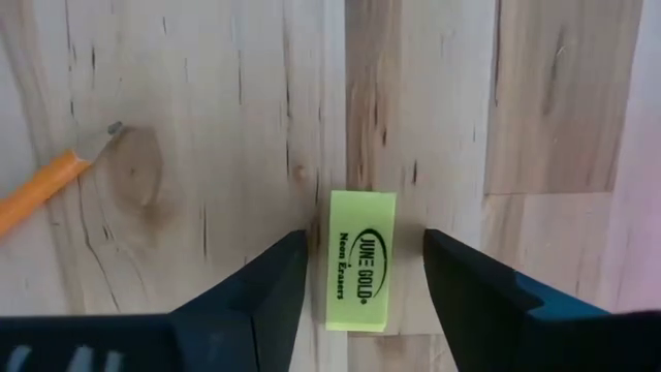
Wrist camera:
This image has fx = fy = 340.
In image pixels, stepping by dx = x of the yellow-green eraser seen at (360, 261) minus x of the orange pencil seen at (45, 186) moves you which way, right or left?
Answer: right
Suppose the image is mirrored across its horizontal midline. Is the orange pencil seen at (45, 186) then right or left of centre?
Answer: left
